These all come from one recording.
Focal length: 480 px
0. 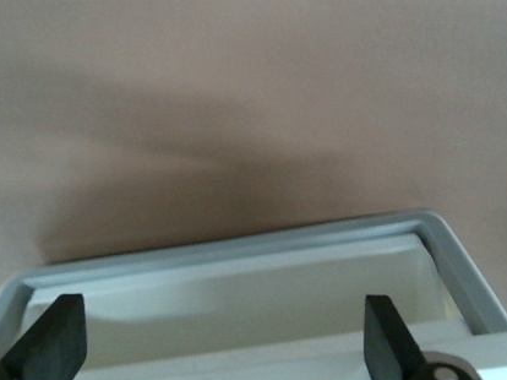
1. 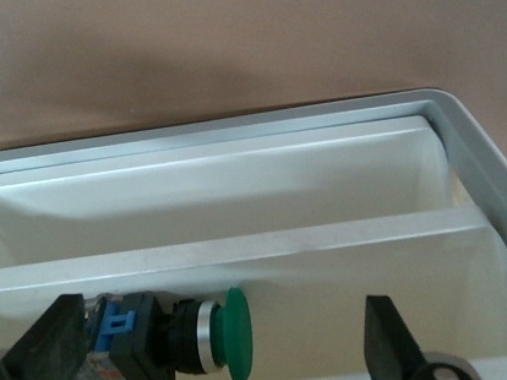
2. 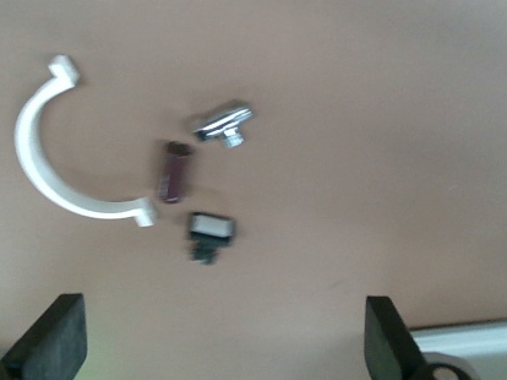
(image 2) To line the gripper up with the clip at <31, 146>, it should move 22.2 cm to the left and 3.0 cm up.
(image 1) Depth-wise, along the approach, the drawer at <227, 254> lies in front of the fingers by 3.2 cm.
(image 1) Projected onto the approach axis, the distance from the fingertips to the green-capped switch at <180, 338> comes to 2.6 cm.
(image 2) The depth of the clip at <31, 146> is 48.9 cm.
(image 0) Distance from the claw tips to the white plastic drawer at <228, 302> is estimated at 15.3 cm.
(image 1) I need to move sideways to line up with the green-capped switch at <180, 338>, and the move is 2.0 cm to the left.
